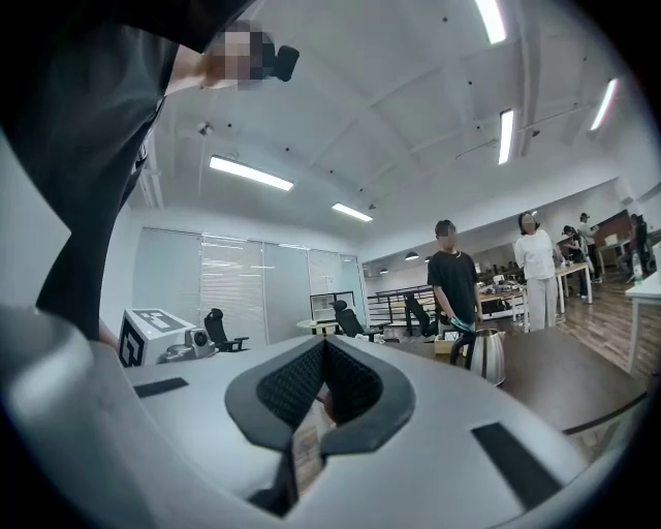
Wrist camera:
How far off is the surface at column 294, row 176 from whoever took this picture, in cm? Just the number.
300.6

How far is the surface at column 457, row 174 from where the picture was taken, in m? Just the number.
3.158

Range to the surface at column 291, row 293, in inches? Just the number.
129.2

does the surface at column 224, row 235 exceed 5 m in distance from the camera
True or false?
false

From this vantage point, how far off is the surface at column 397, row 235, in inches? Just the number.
176.1

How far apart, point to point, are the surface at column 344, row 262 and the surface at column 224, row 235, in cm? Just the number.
328.4

